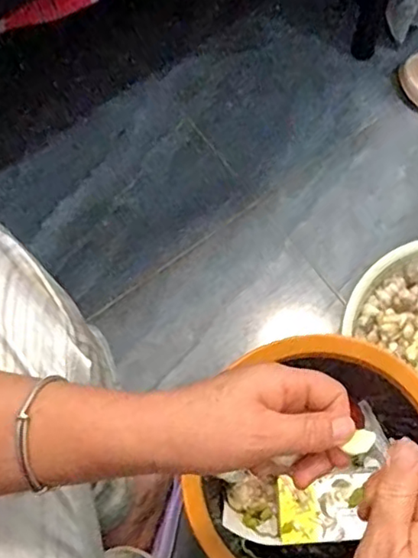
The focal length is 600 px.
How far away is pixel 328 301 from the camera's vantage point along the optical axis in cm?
89.2

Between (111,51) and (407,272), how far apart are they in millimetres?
591

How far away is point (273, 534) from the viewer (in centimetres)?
61.5

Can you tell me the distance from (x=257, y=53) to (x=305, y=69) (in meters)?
0.081

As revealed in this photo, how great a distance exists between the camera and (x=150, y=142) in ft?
3.343

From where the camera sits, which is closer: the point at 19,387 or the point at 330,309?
the point at 19,387

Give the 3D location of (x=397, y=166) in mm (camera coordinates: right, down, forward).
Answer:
(298, -171, 964)

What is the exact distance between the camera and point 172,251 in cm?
94.9

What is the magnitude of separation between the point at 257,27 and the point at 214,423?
0.889 meters

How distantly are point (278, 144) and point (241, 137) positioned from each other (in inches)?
2.37

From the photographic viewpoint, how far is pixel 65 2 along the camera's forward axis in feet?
2.077

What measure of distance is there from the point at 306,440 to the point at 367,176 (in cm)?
70.9

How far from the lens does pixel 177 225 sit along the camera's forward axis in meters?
0.965

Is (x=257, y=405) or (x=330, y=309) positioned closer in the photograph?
(x=257, y=405)

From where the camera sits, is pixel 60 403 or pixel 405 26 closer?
pixel 60 403

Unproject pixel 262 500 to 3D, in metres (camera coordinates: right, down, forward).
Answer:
(0.061, 0.256, 0.661)

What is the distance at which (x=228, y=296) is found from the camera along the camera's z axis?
0.909 meters

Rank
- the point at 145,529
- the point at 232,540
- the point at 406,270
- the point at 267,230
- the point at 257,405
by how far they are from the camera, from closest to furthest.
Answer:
the point at 257,405
the point at 232,540
the point at 145,529
the point at 406,270
the point at 267,230

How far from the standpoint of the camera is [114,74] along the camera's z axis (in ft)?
3.520

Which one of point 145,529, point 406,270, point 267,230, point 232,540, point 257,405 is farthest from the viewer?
point 267,230

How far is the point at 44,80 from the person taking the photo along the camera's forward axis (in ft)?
3.408

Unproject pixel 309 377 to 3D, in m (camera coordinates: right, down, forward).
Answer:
(0.059, 0.058, 0.343)

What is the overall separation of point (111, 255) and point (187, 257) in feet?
0.374
